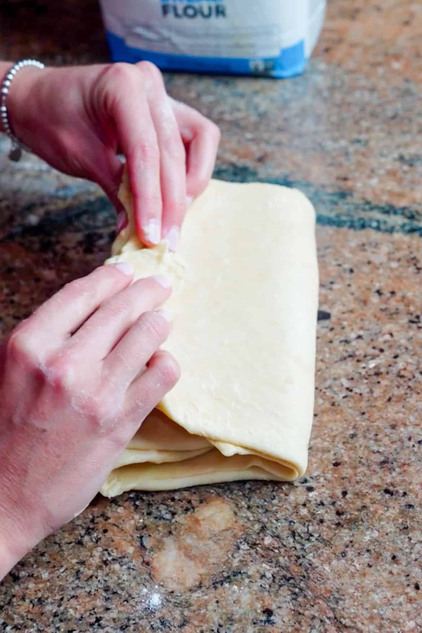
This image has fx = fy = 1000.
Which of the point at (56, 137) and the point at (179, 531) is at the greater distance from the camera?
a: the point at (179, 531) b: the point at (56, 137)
b: the point at (56, 137)
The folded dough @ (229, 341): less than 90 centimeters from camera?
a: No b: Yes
b: Yes
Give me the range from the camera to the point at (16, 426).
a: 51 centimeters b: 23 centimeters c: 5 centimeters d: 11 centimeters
a: 51 centimeters
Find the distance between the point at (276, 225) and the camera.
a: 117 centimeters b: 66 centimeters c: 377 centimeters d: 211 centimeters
b: 66 centimeters
